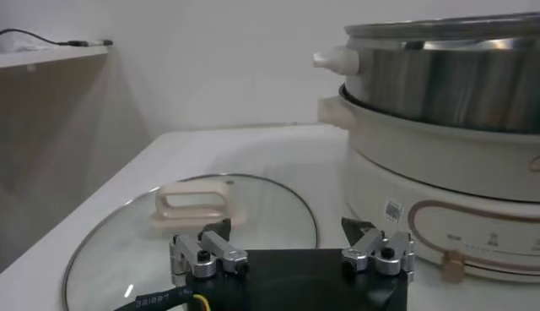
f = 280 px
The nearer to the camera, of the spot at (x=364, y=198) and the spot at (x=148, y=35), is the spot at (x=364, y=198).
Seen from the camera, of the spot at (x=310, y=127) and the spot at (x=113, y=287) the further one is the spot at (x=310, y=127).
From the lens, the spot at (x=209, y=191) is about 11.8 inches away.
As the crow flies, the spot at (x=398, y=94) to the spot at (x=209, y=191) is 8.2 inches.
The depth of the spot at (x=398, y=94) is 9.1 inches.
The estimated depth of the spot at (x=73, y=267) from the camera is 11.8 inches.
